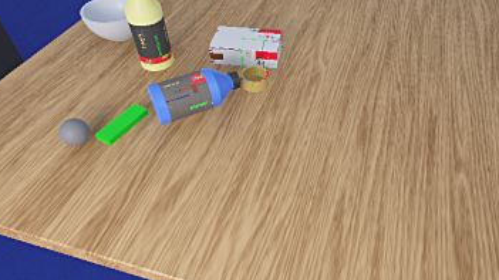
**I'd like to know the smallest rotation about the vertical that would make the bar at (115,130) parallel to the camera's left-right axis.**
Approx. 58°.

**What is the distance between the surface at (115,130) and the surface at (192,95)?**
Approx. 5.3 inches.

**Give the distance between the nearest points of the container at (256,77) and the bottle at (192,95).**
Approx. 0.5 inches.

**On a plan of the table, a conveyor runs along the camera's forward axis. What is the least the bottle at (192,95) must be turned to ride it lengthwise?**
Approx. 68°.

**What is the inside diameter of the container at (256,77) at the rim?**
Approx. 1.7 inches.

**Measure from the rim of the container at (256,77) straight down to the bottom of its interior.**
Approx. 0.8 inches.

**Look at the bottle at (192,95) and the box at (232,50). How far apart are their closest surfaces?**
Approx. 2.9 inches.

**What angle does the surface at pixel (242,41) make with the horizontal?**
Approx. 1°.

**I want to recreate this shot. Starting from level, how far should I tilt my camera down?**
Approx. 46°.

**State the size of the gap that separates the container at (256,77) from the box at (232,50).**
Approx. 1.0 inches.

